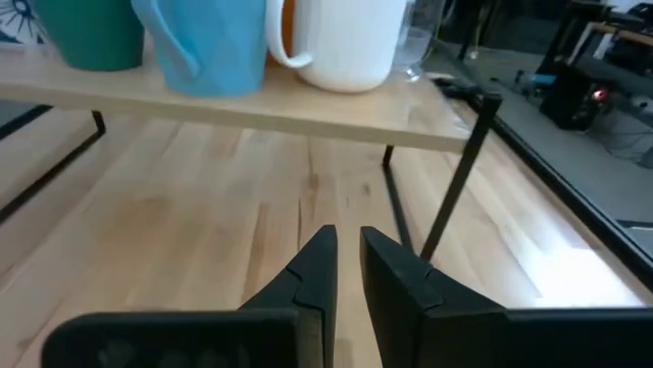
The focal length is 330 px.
1. Is the dark green cup within a radius of 0.52 metres around the gripper fingertips? Yes or no?
yes
2. How far is it from the fingertips to the white mug at [345, 36]?
0.171 metres
3. How much do the fingers need to go left or right to get in line with the light blue mug at [207, 32]?
0.081 metres left
